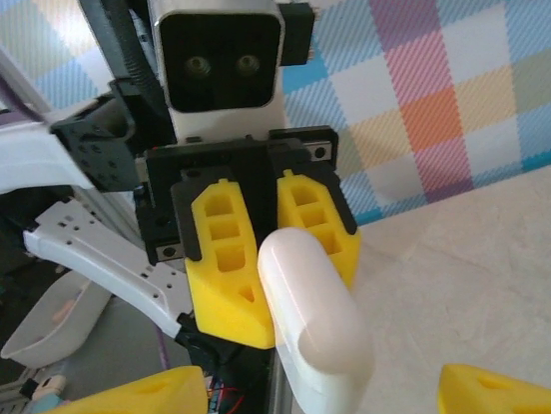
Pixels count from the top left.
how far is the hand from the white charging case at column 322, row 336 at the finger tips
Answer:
17 millimeters
